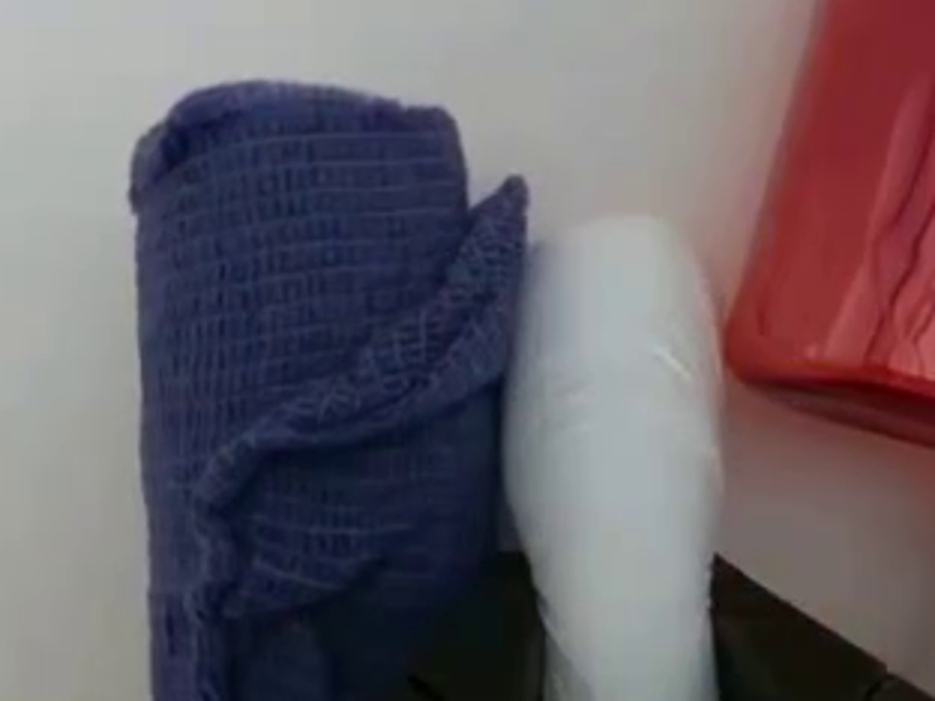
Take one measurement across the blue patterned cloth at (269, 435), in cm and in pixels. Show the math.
Real size ~ 3.6 cm
Edge pixels: (142, 439), (496, 429)
Apparent size = sqrt((496 - 142)**2 + (439 - 429)**2) = 354 px
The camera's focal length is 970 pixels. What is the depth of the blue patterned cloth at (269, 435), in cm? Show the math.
Depth = focal length * real size / apparent size = 970 * 3.6 / 354 = 9.9 cm
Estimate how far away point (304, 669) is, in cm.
9.5
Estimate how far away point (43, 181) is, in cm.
14.0
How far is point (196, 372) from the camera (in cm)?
9.5
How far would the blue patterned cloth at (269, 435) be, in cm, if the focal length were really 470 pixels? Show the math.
Depth = focal length * real size / apparent size = 470 * 3.6 / 354 = 4.8 cm
